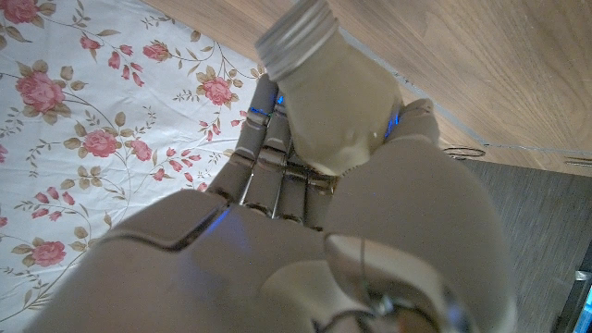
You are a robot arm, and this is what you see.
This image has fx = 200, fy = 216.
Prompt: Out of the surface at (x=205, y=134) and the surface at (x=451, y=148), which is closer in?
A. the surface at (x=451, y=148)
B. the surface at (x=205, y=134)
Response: B.

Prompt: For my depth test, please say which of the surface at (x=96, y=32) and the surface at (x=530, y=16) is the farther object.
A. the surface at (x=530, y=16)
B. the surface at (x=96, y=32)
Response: B.

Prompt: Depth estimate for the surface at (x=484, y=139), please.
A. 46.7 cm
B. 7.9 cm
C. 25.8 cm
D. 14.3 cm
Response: A.

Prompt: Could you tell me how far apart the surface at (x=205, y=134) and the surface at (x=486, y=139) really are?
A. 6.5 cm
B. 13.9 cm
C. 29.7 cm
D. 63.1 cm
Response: D.

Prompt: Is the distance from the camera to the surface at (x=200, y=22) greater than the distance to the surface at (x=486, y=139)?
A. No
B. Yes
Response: A.

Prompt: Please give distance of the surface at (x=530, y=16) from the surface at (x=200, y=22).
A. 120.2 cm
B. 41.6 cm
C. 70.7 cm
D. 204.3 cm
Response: B.

